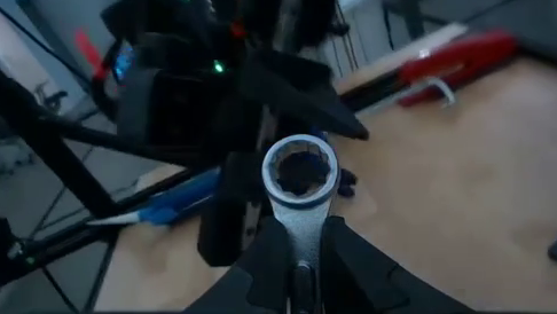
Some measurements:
Checking: how far is the surface at [72, 228] from my camera right now (millimeters)? 696
Give me the depth of the silver wrench at [299, 193]. [millimeters] 105
From the camera's point of view, which is nearer: the surface at [374, 301] or the surface at [188, 274]? surface at [374, 301]
For this image, is the surface at [195, 226] less than 1000 mm away from the camera? Write 1 for yes and 0 for no. 1
please estimate depth for the surface at [139, 5]
[millimeters] 261
